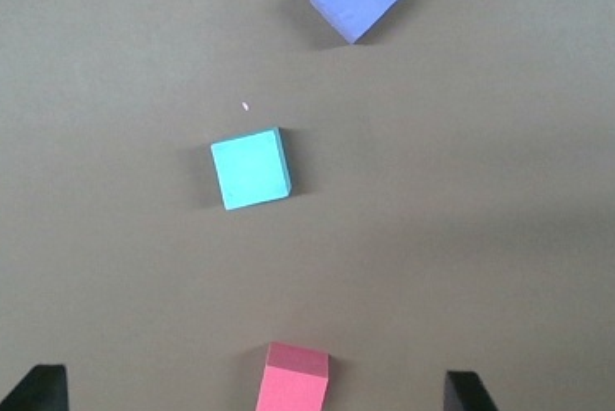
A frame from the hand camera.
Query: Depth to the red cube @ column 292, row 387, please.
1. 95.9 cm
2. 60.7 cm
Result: 2.
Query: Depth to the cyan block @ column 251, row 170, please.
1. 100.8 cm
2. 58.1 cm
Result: 2.
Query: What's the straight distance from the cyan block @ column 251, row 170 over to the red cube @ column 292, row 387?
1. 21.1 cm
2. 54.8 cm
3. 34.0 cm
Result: 1.
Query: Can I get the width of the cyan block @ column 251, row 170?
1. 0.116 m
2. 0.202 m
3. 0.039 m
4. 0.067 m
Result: 4.
